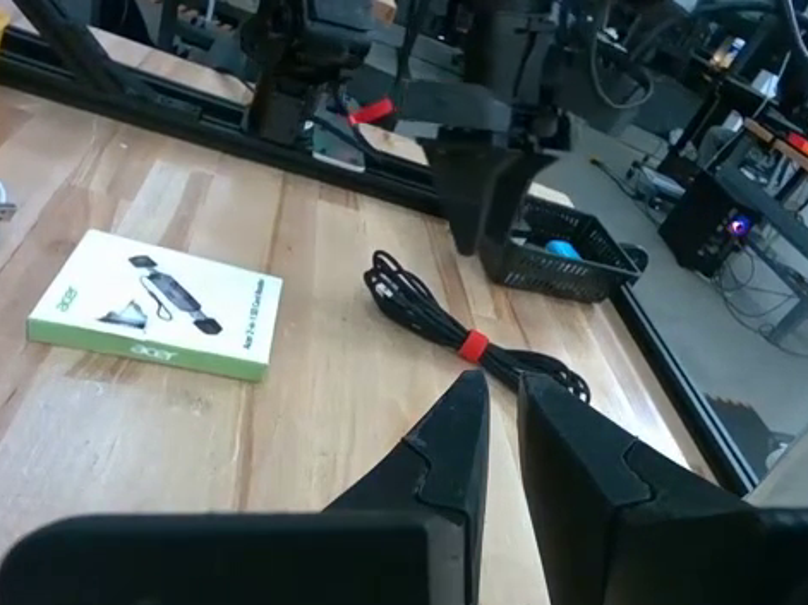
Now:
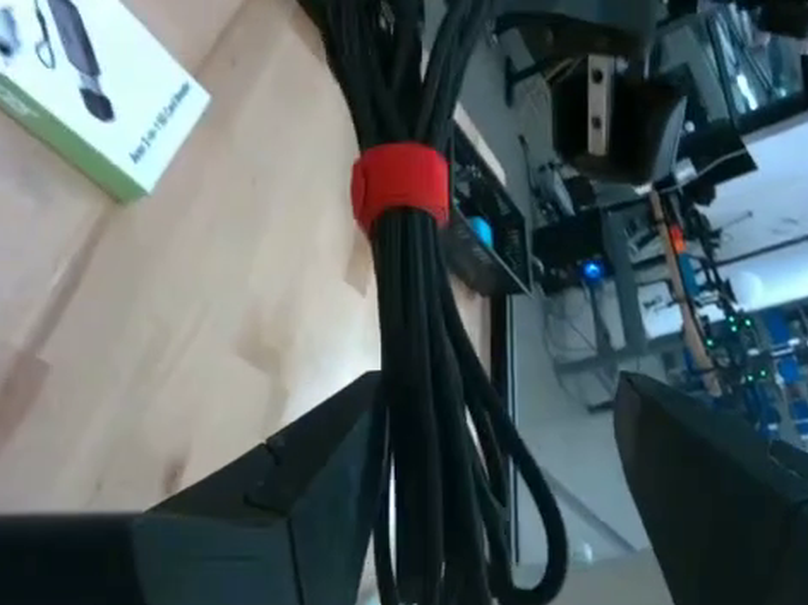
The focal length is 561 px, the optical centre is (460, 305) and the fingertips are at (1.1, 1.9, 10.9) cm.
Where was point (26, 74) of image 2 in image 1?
[159, 332]
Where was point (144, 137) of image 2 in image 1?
[248, 330]
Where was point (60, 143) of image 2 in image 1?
[197, 363]
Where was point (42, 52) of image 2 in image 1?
[161, 313]
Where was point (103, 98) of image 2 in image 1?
[209, 320]
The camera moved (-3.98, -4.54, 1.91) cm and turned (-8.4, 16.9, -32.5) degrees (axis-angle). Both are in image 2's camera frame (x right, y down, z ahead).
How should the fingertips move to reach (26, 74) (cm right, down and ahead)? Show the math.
Same point in image 1: (159, 332)
Lens distortion: small
Corrected for the turn = (159, 332) rotated by (8.4, -16.9, 32.5) degrees = (-36, -17)
Shift in y = -17 − 74 = -91 px
Pixels from centre = -17 − 305 = -322 px
Depth = (focal length × move down − pixels from centre × move ahead) / shift = (561 × (-4.54) − (-322) × 1.91) / (-91) = (-2546.94 − (-615.02)) / (-91) = -1931.92 / (-91) = 21.2 cm
Right of the camera ≈ -16.6 cm
Down from the camera ≈ -8.9 cm
From the fingertips = (right, down, depth) − fingertips = (-16.6, -8.9, 21.2) − (1.1, 1.9, 10.9) = (-17.7, -10.8, 10.3) cm
Between the fingers? no
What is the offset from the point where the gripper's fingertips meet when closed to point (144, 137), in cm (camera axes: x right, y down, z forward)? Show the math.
Same point in image 1: (248, 330)
Lens distortion: small
Corrected for the turn = (248, 330) rotated by (8.4, -16.9, 32.5) degrees = (81, 54)
Shift in y = 54 − 137 = -83 px
Pixels from centre = 54 − 305 = -251 px
Depth = (focal length × move down − pixels from centre × move ahead) / shift = (561 × (-4.54) − (-251) × 1.91) / (-83) = (-2546.94 − (-479.41)) / (-83) = -2067.53 / (-83) = 24.9 cm
Right of the camera ≈ -14.2 cm
Down from the camera ≈ -7.5 cm
From the fingertips = (right, down, depth) − fingertips = (-14.2, -7.5, 24.9) − (1.1, 1.9, 10.9) = (-15.3, -9.4, 14.0) cm
Between the fingers? no
